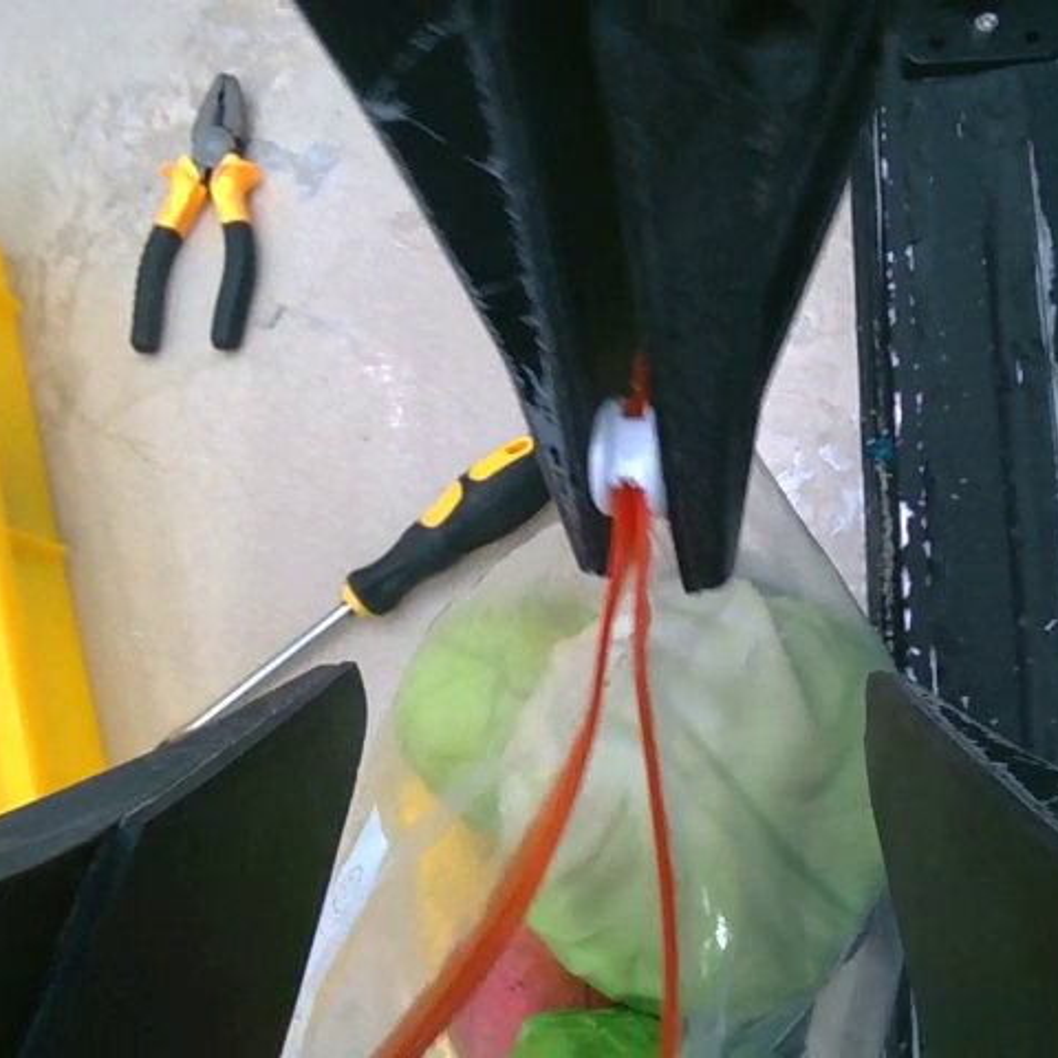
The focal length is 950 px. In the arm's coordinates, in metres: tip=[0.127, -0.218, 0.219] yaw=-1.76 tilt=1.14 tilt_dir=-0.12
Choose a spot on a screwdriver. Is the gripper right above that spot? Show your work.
Screwdriver: pixel (492, 497)
Where the gripper would land: (648, 717)
Gap right in the picture ≈ -0.081 m
Gap up in the picture ≈ 0.097 m
Picture right, in the arm's axes = (cos(yaw), sin(yaw)) = (cos(-1.76), sin(-1.76)) = (-0.188, -0.982)
Picture up, in the arm's axes = (-sin(yaw), cos(yaw)) = (0.982, -0.188)
Move = gap right × picture right + gap up × picture up = -0.081 × (-0.188, -0.982) + 0.097 × (0.982, -0.188) = (0.110, 0.061) m
Target = tip + move = (0.127, -0.218) + (0.110, 0.061) = (0.237, -0.157) m
Length of the move = √(0.110² + 0.061²) = 0.126 m
Lined up (within 0.02 m)? 0.126 ≥ 0.02, so no
